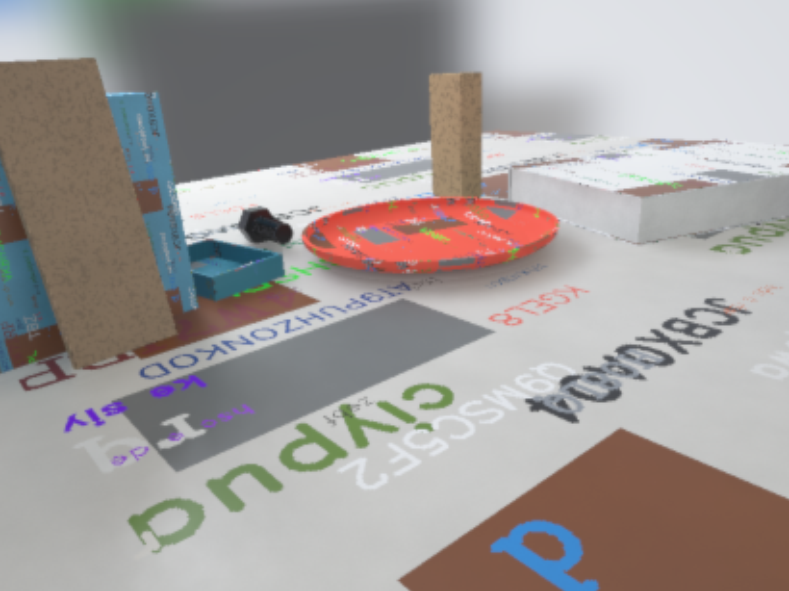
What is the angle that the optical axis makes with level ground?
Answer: approximately 20°
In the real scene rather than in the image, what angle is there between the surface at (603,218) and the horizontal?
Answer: approximately 90°
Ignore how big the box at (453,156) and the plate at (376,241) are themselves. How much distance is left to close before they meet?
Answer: approximately 0.058 meters
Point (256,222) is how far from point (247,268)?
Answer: approximately 0.103 meters
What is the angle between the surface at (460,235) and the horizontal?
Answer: approximately 0°
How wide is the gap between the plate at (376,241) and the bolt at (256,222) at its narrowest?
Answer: approximately 0.011 meters
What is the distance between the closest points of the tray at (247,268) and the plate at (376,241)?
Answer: approximately 0.019 meters
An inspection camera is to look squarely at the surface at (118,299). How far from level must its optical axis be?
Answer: approximately 11°
